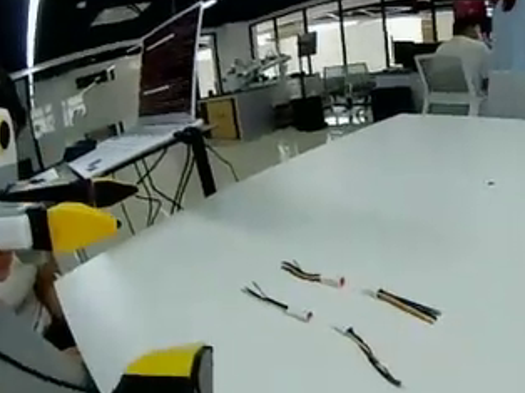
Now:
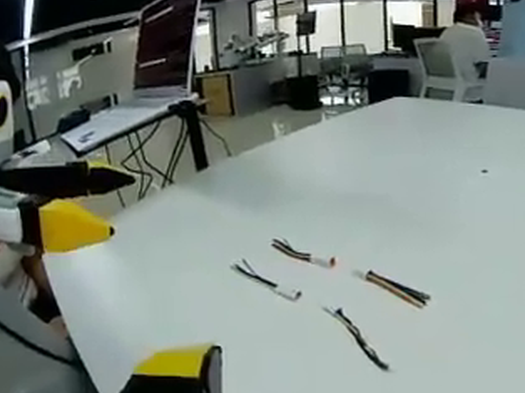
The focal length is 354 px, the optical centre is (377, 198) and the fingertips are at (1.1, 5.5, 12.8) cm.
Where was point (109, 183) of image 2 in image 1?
[115, 196]
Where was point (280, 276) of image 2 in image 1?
[290, 298]
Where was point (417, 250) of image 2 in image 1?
[425, 265]
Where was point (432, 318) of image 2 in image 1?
[442, 333]
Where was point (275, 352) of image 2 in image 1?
[286, 371]
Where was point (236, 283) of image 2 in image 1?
[247, 306]
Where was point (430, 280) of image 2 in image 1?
[440, 293]
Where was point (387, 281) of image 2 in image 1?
[397, 299]
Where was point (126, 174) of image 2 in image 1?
[131, 186]
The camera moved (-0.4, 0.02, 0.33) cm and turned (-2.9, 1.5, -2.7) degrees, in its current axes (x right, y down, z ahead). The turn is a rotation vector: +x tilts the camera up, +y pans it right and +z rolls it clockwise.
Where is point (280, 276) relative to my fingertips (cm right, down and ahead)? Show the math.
In image 1: (290, 298)
Lens distortion: small
Without the rotation = (290, 298) rotated by (2.9, -1.5, 2.7) degrees = (277, 275)
Parallax in x = 277 - 280 = -3 px, too small to triangulate
Estimated depth: about 35.2 cm
Right of the camera: about -10.2 cm
Down from the camera: about 8.1 cm
From the fingertips = (right, down, depth) - fingertips = (-10.2, 8.1, 35.2) - (1.1, 5.5, 12.8) = (-11.3, 2.6, 22.4) cm
Between the fingers? no
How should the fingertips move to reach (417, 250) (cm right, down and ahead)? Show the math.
In image 1: (425, 265)
Lens distortion: small
Without the rotation = (425, 265) rotated by (2.9, -1.5, 2.7) degrees = (412, 248)
Parallax in x = 412 - 417 = -5 px, too small to triangulate
Estimated depth: about 39.0 cm
Right of the camera = (x - centre x) * depth / focal length = (417 - 377) * 39.0 / 354 = 4.4 cm
Down from the camera = (y - centre y) * depth / focal length = (250 - 198) * 39.0 / 354 = 5.7 cm
From the fingertips = (right, down, depth) - fingertips = (4.4, 5.7, 39.0) - (1.1, 5.5, 12.8) = (3.3, 0.2, 26.2) cm
Between the fingers? no
